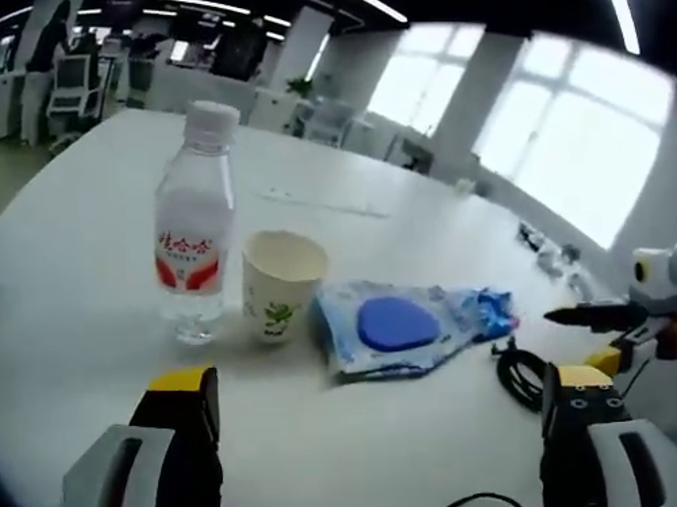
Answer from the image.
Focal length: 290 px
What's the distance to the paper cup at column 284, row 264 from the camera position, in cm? 24.5 cm.
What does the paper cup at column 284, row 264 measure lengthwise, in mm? 92 mm.
